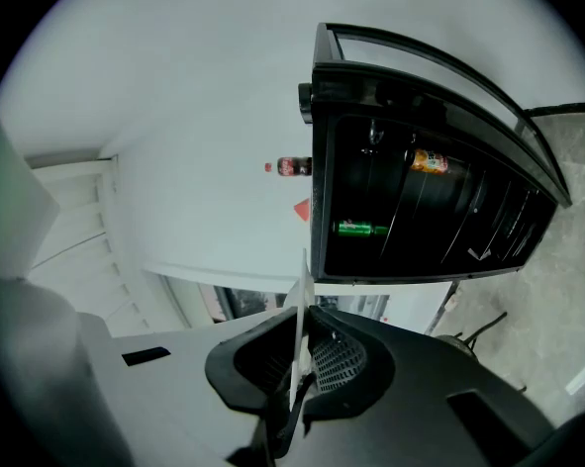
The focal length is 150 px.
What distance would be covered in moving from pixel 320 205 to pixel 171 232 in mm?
925

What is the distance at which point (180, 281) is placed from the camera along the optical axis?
124.2 centimetres

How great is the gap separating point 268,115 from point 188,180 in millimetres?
462

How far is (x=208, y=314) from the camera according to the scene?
1325mm

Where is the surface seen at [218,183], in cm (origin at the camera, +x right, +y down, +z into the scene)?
(-31.3, -21.0, 58.6)

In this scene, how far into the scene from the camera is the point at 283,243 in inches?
25.95

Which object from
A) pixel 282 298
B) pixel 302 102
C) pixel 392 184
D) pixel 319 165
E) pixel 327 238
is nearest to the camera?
pixel 302 102

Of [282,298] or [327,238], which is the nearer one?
[327,238]

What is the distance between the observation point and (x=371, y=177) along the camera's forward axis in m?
0.42

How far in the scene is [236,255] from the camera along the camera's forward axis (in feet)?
2.45

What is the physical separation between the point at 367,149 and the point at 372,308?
143.9 cm

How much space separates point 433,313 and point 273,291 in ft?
3.74

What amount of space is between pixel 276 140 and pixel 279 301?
1.18 metres

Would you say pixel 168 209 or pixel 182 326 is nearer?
pixel 168 209

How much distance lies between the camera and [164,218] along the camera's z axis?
73.4 centimetres

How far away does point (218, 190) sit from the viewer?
0.60m

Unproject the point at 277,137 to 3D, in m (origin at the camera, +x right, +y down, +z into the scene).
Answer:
(-0.056, -0.337, 0.473)

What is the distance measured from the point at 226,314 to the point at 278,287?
0.93 meters

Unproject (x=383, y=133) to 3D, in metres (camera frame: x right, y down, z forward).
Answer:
(0.144, -0.165, 0.191)

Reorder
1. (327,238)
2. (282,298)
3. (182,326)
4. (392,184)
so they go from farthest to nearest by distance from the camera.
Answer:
(182,326) > (282,298) > (392,184) > (327,238)

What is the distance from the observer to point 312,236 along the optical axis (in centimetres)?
28.3

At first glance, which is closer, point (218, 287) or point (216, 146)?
point (216, 146)

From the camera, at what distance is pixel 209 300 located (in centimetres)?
127.9
